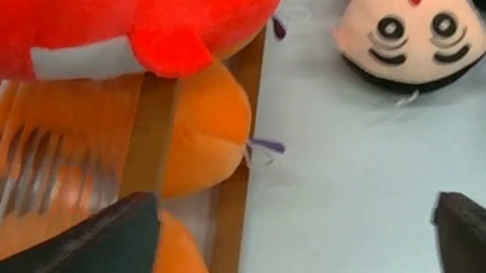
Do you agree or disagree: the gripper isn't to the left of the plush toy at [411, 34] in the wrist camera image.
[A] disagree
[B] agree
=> [A] disagree
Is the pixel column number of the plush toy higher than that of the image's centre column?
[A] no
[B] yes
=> [B] yes
